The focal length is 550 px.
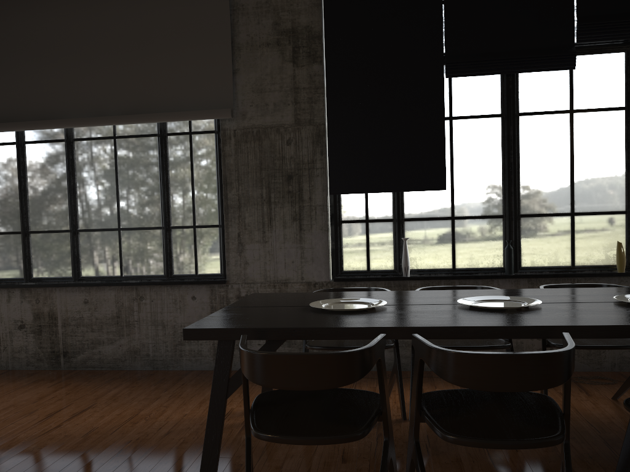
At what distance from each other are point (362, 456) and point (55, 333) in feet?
13.9

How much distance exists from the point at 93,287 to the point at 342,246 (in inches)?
112

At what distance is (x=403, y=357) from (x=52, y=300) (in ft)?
13.2

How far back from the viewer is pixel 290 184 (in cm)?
582

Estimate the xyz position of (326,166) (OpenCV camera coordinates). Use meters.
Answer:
(0.12, -0.92, 5.75)

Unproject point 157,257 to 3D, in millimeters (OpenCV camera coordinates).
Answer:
(-1784, 41, 6165)

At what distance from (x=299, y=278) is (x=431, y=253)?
1.42 meters

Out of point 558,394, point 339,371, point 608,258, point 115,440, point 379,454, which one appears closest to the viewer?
point 339,371

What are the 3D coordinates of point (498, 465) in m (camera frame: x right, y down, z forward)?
(1.16, 1.35, 3.46)

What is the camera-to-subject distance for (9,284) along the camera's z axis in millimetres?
6256

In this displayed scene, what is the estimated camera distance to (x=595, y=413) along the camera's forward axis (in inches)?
170

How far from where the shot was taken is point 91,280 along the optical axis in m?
6.24

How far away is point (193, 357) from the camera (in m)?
6.06

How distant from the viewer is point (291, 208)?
19.1ft

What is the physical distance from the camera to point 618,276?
17.8ft

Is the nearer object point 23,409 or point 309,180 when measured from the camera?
point 23,409

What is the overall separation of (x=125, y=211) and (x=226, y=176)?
1280 millimetres

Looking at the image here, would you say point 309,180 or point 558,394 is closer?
point 558,394

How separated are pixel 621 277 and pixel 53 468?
5.25 metres

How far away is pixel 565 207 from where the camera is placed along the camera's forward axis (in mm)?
5558

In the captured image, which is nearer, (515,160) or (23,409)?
(23,409)

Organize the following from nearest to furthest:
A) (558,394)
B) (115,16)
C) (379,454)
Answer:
(379,454)
(558,394)
(115,16)

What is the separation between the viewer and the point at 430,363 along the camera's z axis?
2517 mm
